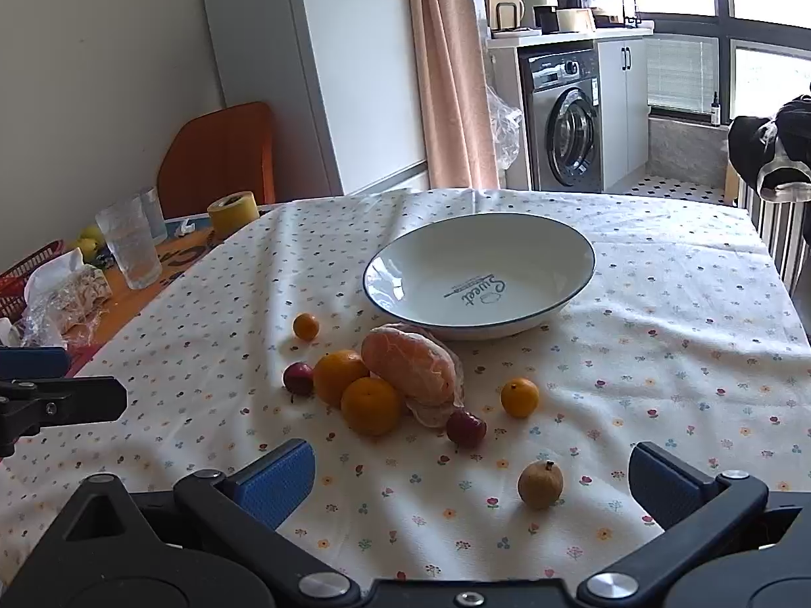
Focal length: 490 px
Range to the white cloth? Roughly is fine.
35 centimeters
